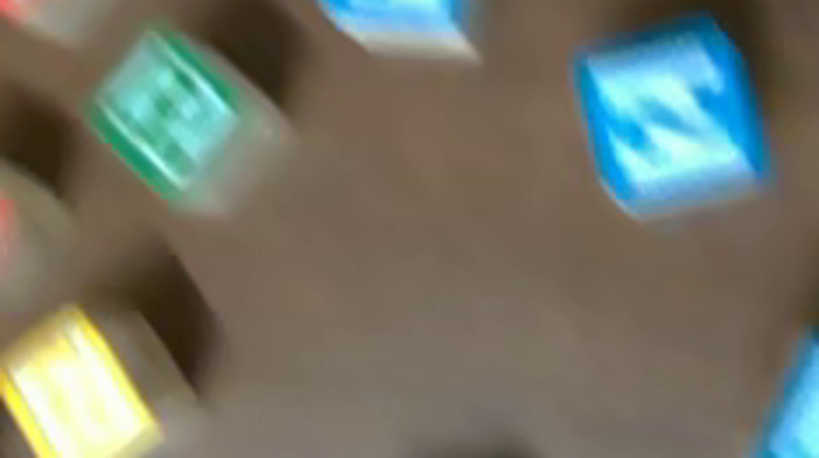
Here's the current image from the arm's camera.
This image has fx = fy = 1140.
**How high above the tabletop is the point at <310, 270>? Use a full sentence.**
Relative to the tabletop, the height of the point at <310, 270> is 0.0 inches.

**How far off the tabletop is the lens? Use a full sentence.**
The lens's height over the tabletop is 10.5 inches.

